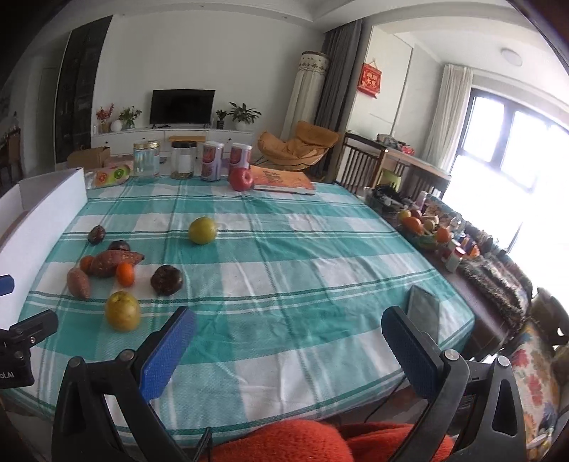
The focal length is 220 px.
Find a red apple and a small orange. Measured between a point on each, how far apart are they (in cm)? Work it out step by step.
Red apple: pixel (240, 178), depth ≈ 58.0 cm
Small orange: pixel (125, 270), depth ≈ 24.4 cm
Offset in the image plane ≈ 23.9 cm
Depth offset = 58.0 - 24.4 = 33.6 cm
Distance = √(offset in the image plane² + depth offset²) = √(23.9² + 33.6²) = 41.2 cm
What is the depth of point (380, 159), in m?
1.812
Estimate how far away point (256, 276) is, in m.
0.344
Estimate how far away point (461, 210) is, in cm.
233.8
